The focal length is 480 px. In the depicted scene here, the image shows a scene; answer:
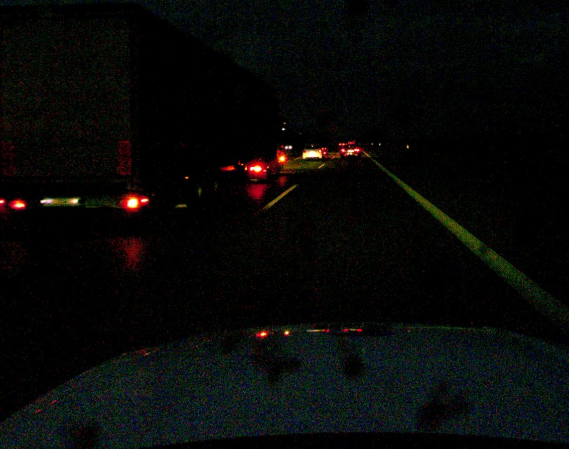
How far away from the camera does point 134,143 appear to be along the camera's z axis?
837 centimetres

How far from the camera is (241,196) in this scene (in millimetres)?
14416

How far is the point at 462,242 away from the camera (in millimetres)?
7018

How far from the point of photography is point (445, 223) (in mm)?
8659

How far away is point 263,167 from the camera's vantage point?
779 inches

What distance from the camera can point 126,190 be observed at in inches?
335

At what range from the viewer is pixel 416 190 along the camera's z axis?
47.7 ft

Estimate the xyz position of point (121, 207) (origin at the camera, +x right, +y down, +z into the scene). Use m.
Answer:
(-2.62, -0.32, 8.48)

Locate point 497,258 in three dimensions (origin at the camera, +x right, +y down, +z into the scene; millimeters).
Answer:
(2733, 443, 6021)

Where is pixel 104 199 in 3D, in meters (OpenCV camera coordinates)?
(-2.65, -0.40, 7.76)

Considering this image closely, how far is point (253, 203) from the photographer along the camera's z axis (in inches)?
503

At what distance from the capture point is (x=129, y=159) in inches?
324
